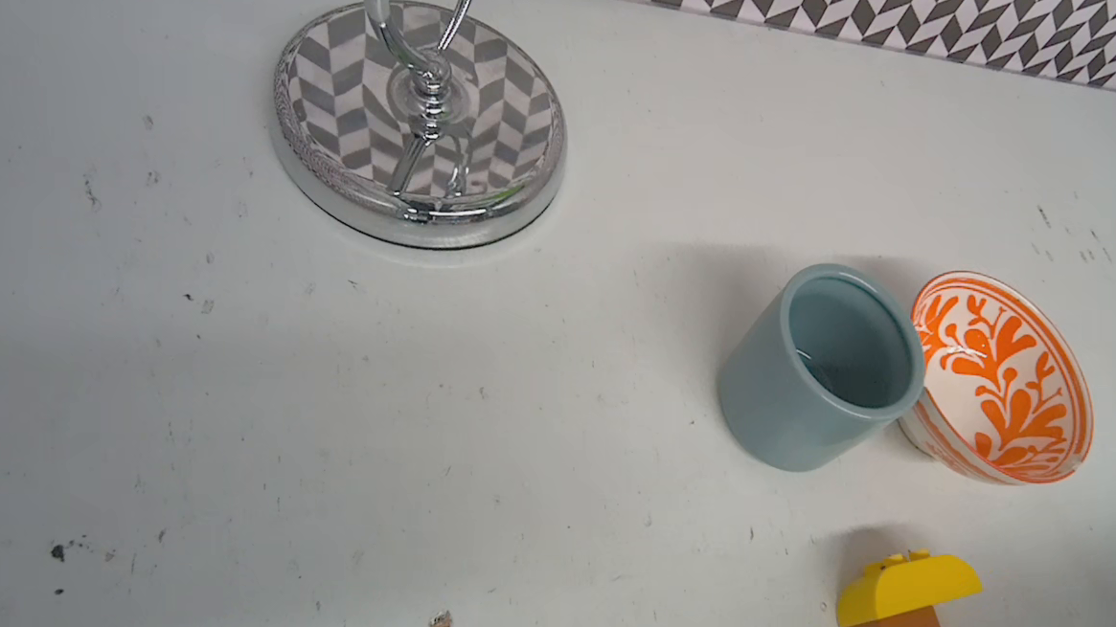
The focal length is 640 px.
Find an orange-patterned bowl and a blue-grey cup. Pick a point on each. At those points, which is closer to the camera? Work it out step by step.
Orange-patterned bowl: pixel (1003, 424), depth: about 37.6 cm
Blue-grey cup: pixel (805, 404), depth: about 28.2 cm
Comparison: 28.2 < 37.6
Closer: blue-grey cup
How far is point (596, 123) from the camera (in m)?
0.400
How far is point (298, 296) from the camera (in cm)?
29.1
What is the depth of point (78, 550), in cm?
22.5
